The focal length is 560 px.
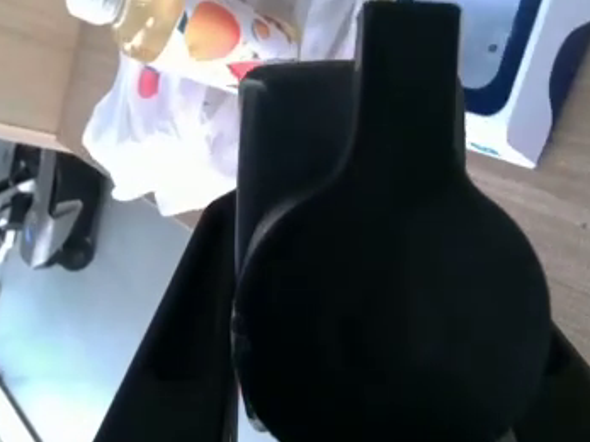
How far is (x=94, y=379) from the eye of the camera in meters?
2.00

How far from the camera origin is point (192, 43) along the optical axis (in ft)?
1.27

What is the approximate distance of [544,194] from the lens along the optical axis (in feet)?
1.01

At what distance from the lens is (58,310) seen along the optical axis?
228.3 cm

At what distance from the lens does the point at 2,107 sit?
2.388ft

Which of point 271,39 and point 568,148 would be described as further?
point 271,39

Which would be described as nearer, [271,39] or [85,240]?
[271,39]

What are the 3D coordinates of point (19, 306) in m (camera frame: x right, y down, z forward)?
(-1.304, 0.406, 2.577)

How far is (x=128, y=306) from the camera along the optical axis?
1920 millimetres

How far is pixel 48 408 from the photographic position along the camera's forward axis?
2216 mm

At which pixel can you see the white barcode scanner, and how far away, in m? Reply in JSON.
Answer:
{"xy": [504, 46], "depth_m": 0.275}

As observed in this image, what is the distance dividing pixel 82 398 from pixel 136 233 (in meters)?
0.67

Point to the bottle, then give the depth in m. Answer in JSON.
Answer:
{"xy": [145, 12], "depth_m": 0.363}

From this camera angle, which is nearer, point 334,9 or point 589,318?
point 589,318

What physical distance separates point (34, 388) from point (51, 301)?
38.2 cm

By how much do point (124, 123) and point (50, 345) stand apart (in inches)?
85.14

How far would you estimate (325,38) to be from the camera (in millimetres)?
419

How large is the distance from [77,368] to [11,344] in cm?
69.1

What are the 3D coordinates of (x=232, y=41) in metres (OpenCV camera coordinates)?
(-0.045, -0.129, 0.401)
